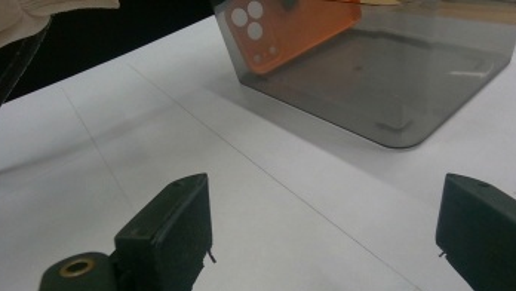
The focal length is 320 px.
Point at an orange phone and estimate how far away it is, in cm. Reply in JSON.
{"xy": [278, 27], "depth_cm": 24.1}
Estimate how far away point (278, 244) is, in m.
0.193
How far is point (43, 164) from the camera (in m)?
0.314
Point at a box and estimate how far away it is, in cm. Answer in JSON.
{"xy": [381, 63], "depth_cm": 19.2}
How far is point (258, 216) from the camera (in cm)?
21.2
